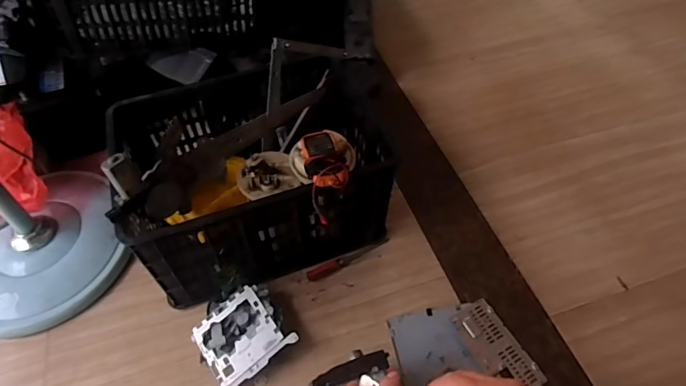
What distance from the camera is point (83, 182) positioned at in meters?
1.143

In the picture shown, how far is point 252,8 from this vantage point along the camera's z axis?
3.373ft

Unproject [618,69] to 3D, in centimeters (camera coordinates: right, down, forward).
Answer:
(77.4, -35.1, 128.0)

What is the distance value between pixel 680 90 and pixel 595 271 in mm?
684

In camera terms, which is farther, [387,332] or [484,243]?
[484,243]

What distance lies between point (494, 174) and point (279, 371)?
66.9 cm

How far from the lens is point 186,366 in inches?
34.50

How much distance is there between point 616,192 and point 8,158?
56.82 inches

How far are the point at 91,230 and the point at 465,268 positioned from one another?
0.828 metres

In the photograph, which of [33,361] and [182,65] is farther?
[182,65]

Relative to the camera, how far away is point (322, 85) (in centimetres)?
100.5

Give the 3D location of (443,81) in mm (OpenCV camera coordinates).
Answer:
(307, -343, 1372)

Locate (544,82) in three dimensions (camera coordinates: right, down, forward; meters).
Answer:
(0.559, -0.309, 1.260)

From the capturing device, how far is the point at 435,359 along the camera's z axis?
0.884 metres

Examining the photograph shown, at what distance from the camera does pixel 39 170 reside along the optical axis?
110.1 centimetres

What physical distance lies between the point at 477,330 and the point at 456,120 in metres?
0.577

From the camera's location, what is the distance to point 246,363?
32.72 inches

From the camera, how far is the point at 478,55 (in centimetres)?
140.5

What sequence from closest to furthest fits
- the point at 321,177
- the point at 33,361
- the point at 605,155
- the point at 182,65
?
the point at 321,177
the point at 33,361
the point at 182,65
the point at 605,155

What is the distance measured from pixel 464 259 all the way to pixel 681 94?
85.2cm

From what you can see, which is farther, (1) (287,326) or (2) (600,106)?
(2) (600,106)

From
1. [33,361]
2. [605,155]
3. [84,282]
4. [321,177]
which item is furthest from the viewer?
[605,155]

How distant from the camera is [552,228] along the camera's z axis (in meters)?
1.058
